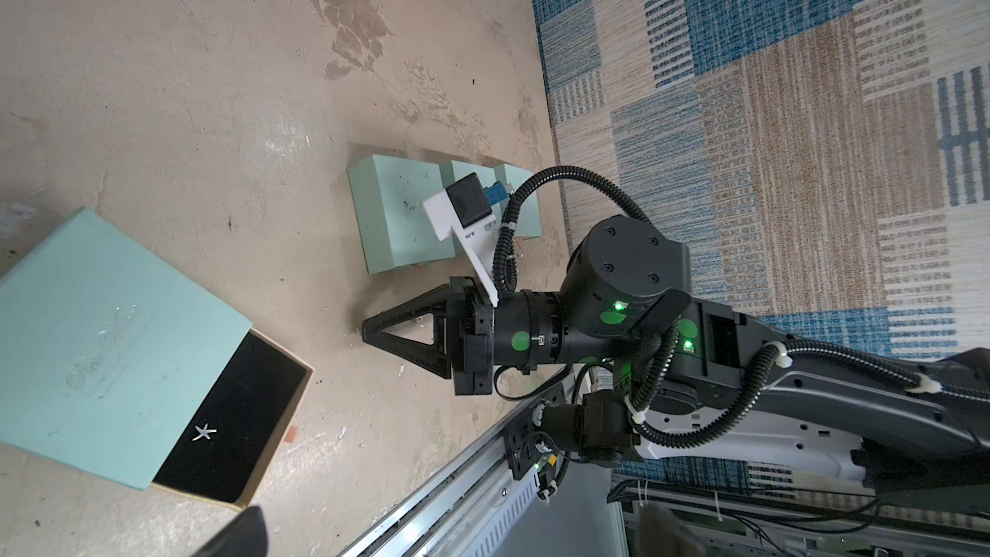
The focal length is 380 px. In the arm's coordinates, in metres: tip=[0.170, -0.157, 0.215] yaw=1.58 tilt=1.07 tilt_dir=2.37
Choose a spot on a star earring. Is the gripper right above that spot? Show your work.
Star earring: at (203, 432)
Spot straight below the gripper: (194, 451)
Gap right in the image ≈ 0.002 m
Gap up in the image ≈ 0.009 m
Image right, in the arm's axes = (cos(yaw), sin(yaw)) = (cos(1.58), sin(1.58)) = (-0.009, 1.000)
Image up, in the arm's axes = (-sin(yaw), cos(yaw)) = (-1.000, -0.009)
Move = gap right · image right + gap up · image up = 0.002 · (-0.009, 1.000) + 0.009 · (-1.000, -0.009) = (-0.009, 0.002) m
New position = tip + move = (0.170, -0.157) + (-0.009, 0.002) = (0.161, -0.155) m
Distance to move = √((-0.009)² + 0.002²) = 0.009 m
Lined up (within 0.02 m)? 0.009 < 0.02, so yes
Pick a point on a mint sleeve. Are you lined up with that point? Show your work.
Mint sleeve: at (78, 339)
Spot straight below the gripper: (194, 451)
Gap right in the image ≈ -0.055 m
Gap up in the image ≈ 0.050 m
Image right, in the arm's axes = (cos(yaw), sin(yaw)) = (cos(1.58), sin(1.58)) = (-0.009, 1.000)
Image up, in the arm's axes = (-sin(yaw), cos(yaw)) = (-1.000, -0.009)
Move = gap right · image right + gap up · image up = -0.055 · (-0.009, 1.000) + 0.050 · (-1.000, -0.009) = (-0.050, -0.055) m
New position = tip + move = (0.170, -0.157) + (-0.050, -0.055) = (0.120, -0.212) m
Distance to move = √((-0.050)² + (-0.055)²) = 0.074 m
Lined up (within 0.02 m)? 0.074 ≥ 0.02, so no
